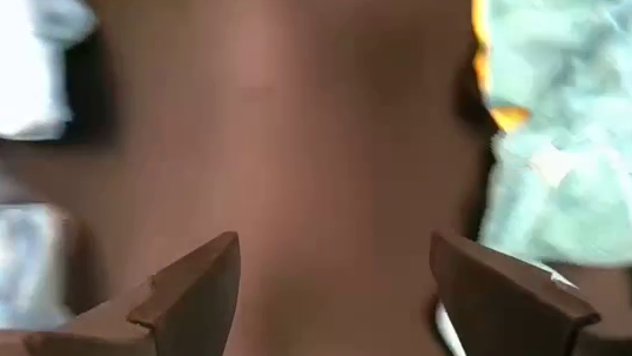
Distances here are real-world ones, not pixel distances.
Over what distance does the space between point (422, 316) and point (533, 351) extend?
241mm

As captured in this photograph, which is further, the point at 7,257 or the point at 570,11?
the point at 570,11

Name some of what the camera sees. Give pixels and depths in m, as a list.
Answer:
- teal basket (585,127): 0.287 m

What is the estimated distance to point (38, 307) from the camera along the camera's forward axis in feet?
0.73

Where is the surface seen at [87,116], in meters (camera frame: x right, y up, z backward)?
(-0.188, 0.050, -0.305)

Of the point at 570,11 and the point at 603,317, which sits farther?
the point at 570,11

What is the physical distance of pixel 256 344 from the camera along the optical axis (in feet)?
0.89

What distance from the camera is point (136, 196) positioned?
29.2 centimetres

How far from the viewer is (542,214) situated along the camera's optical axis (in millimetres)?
283

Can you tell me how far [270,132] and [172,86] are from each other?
3.68 inches

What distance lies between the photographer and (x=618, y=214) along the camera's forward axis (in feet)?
0.91

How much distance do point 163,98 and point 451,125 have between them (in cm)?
24.9

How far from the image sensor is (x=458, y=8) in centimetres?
37.7

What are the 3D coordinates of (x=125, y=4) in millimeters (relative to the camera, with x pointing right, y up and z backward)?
(-172, 157, -338)

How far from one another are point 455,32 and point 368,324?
0.912 feet

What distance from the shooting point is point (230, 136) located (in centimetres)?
31.4

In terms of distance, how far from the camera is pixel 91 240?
27.8 cm
